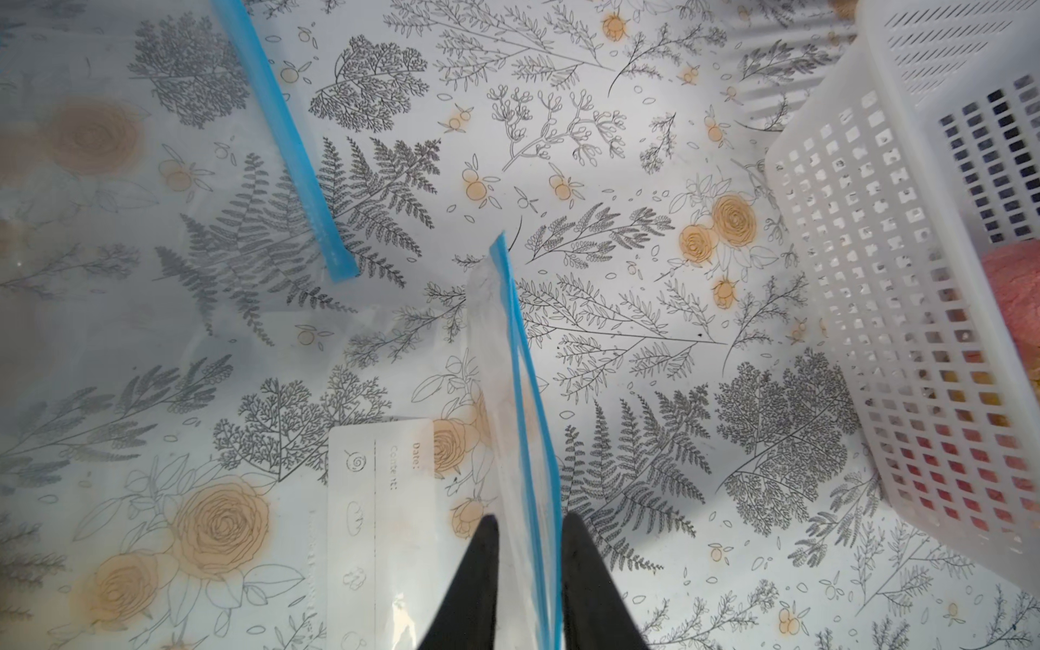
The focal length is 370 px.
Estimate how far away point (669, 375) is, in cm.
24.1
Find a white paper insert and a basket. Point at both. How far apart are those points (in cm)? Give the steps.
White paper insert: at (384, 585), depth ~ 18.5 cm
Basket: at (904, 158), depth ~ 18.5 cm
Gap across the image ~ 33.3 cm
Depth gap = 18.5 - 18.5 = 0.0 cm
Straight-line distance = sqrt(gap across the image**2 + depth gap**2) = sqrt(33.3**2 + 0.0**2) = 33.3 cm
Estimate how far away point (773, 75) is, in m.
0.305
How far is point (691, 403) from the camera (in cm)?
24.2
